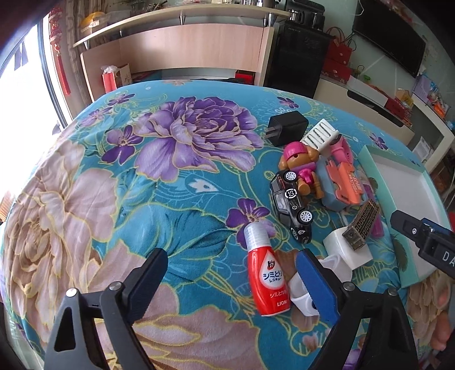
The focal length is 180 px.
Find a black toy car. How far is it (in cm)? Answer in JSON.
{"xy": [291, 211], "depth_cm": 13.9}
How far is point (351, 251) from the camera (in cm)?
12.4
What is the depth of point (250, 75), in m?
1.106
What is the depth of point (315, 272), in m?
0.081
